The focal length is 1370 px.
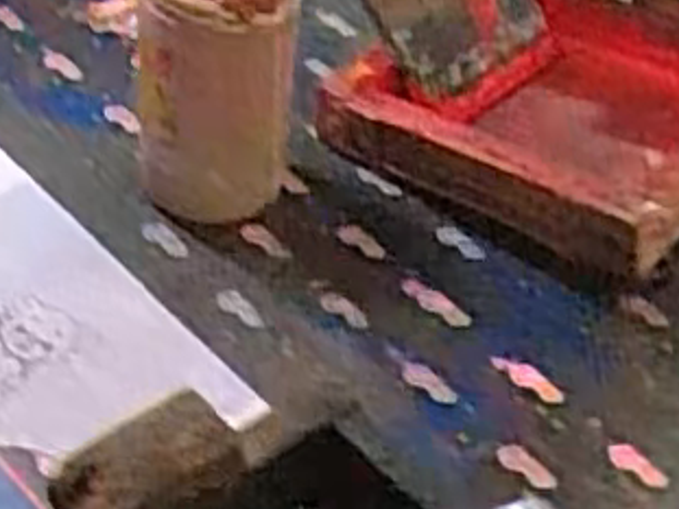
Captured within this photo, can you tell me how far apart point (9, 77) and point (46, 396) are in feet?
0.91

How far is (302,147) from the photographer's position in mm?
949

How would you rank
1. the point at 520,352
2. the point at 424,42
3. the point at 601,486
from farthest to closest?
the point at 424,42 > the point at 520,352 > the point at 601,486

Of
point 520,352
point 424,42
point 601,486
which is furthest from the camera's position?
point 424,42

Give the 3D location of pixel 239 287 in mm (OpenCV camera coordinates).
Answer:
(-61, 20, 824)

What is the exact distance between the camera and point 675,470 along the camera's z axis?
2.521 ft

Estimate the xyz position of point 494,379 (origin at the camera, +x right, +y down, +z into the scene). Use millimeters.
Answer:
(90, 72, 793)

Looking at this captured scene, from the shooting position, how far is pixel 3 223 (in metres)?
0.84

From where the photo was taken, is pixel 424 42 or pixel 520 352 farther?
pixel 424 42

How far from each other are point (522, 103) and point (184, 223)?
27.3cm

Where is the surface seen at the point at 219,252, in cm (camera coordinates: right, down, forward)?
(-7.5, -0.1, 84.9)

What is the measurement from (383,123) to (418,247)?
0.09 meters

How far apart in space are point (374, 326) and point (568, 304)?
13.0 centimetres

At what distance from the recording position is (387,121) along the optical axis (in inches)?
34.73

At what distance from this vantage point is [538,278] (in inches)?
34.22

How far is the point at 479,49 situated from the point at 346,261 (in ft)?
0.65

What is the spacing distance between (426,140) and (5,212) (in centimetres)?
27.0

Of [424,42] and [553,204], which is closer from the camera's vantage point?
[553,204]

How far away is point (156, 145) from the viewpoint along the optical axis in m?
0.84

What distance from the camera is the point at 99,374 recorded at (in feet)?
2.51

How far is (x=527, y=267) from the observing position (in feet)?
2.86

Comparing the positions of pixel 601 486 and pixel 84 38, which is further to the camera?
pixel 84 38

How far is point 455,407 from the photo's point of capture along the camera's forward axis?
0.77 meters
